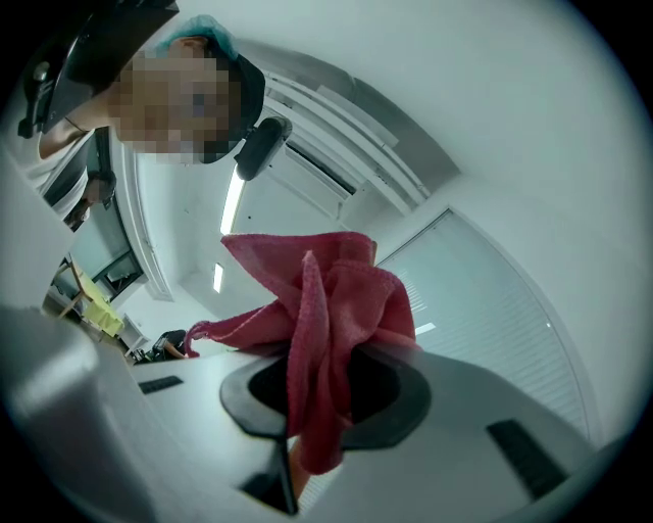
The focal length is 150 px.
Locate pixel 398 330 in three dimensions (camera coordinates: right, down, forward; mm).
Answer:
(47, 47, 93)

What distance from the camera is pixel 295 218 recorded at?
7.089 ft

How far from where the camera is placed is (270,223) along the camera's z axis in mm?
2306

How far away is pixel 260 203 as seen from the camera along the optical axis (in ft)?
7.09

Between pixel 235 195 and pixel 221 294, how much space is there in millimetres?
3322

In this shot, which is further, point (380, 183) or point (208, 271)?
point (208, 271)

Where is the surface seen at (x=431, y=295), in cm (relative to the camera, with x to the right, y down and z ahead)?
(43.6, 14.7, 57.3)

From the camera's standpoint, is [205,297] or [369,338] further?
[205,297]

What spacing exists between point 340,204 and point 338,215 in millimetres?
250

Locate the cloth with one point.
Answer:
[327,307]

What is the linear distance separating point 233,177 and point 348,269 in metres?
2.00

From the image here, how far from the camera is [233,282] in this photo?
11.069 ft

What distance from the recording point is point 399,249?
3.304ft

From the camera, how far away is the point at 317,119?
1.00 meters

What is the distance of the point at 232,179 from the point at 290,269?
2.00 meters

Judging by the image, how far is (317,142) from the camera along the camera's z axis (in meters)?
1.15

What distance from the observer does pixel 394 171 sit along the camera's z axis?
1.05 m

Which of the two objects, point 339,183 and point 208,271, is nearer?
point 339,183
